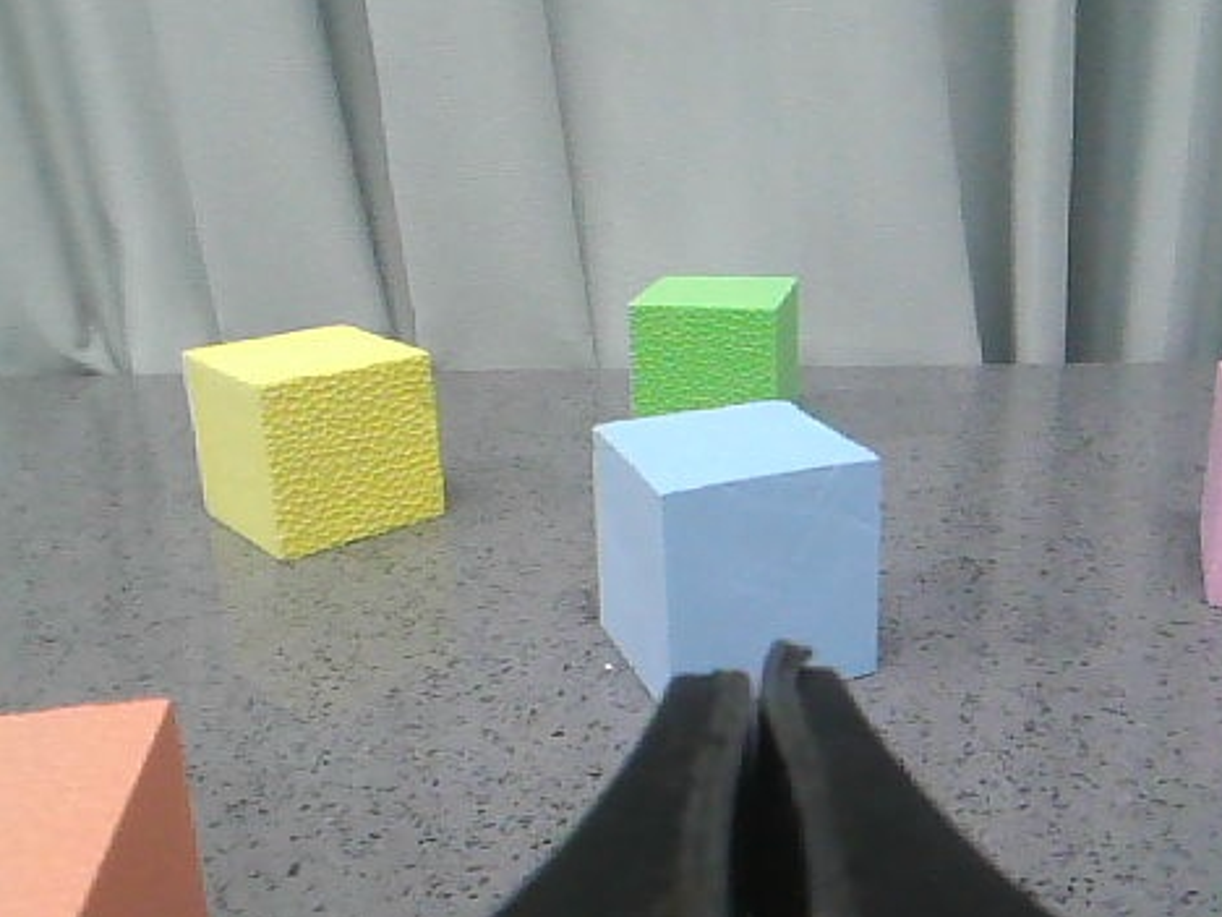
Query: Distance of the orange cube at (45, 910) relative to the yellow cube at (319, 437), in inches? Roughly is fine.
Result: 11 inches.
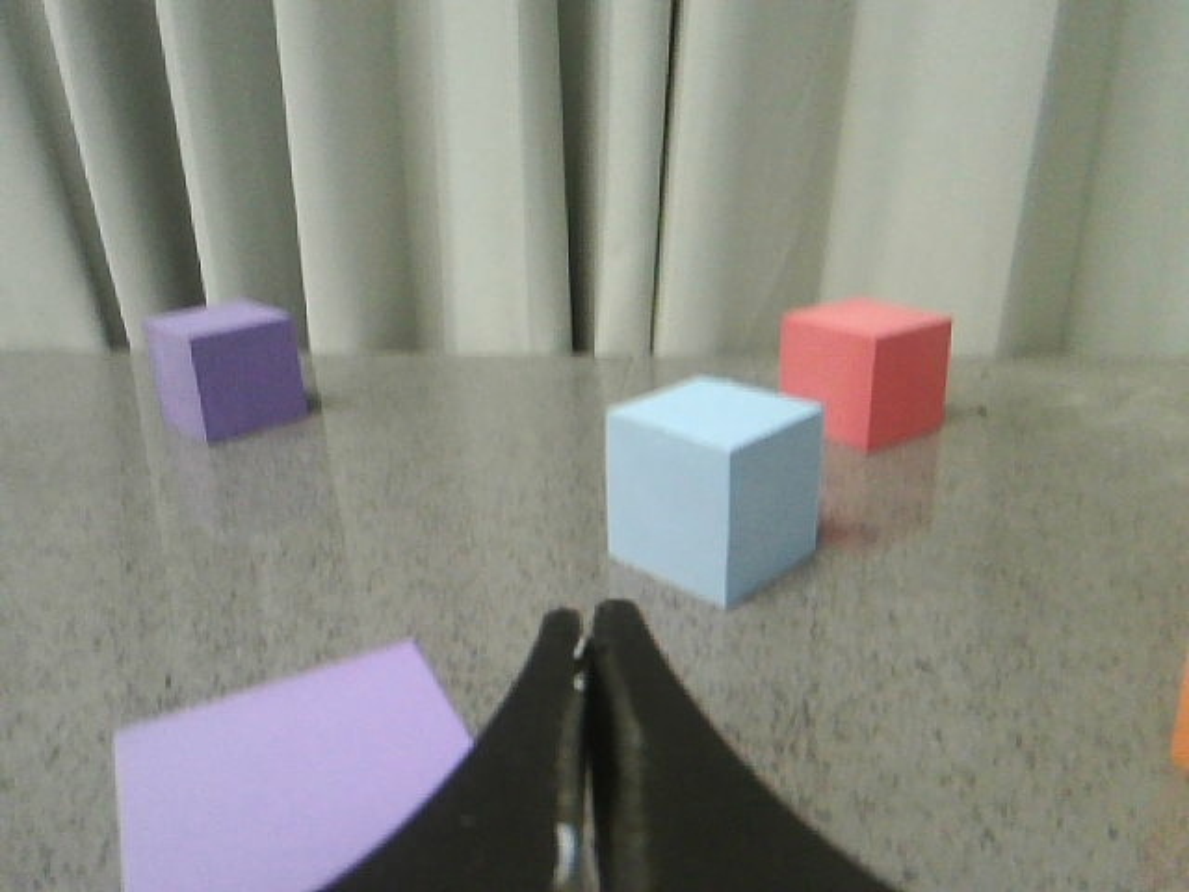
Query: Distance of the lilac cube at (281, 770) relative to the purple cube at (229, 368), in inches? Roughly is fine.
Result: 14 inches.
